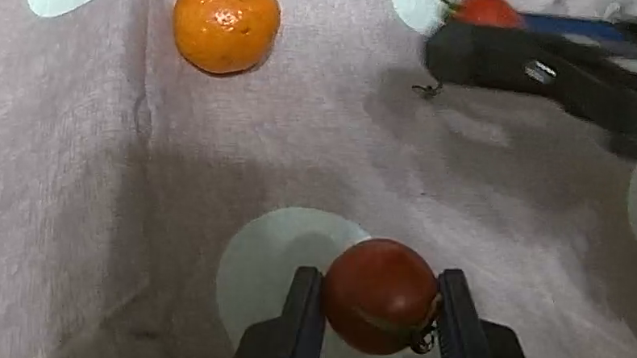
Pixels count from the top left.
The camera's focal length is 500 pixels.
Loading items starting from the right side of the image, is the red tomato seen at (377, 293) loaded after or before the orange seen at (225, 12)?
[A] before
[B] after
A
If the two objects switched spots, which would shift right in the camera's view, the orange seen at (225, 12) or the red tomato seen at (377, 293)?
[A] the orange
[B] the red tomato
A
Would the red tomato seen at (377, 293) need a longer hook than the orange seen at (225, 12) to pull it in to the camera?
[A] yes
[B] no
B
